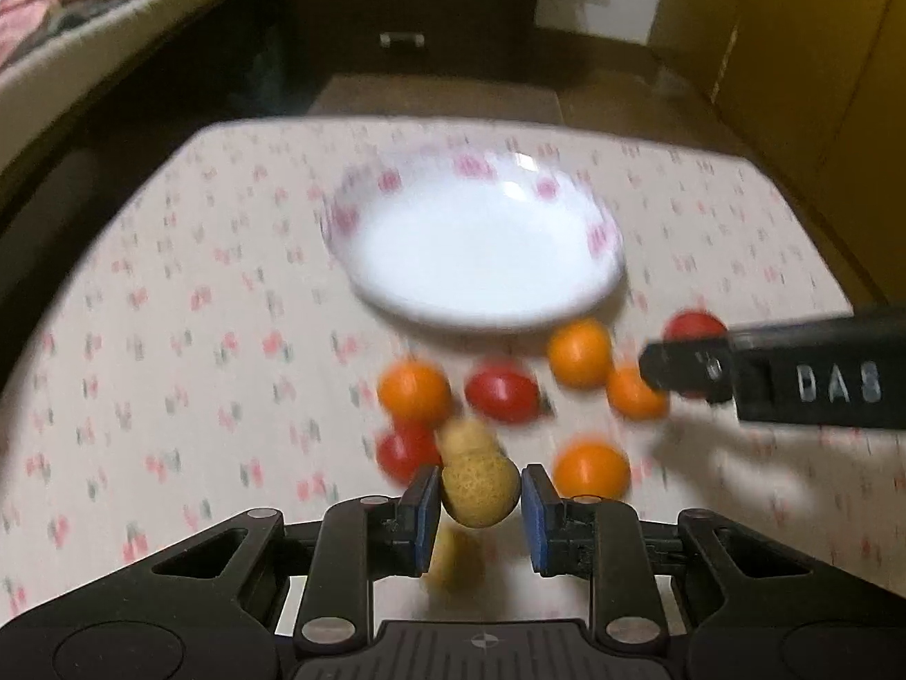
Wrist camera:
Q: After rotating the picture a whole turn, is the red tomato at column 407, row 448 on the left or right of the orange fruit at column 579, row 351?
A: left
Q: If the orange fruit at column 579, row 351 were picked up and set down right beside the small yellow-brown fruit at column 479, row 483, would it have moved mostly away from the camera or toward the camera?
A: toward the camera
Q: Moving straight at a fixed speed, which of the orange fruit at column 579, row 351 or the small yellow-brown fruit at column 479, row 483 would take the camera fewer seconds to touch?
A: the small yellow-brown fruit
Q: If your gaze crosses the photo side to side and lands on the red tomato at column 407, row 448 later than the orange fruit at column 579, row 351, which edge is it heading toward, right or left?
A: left
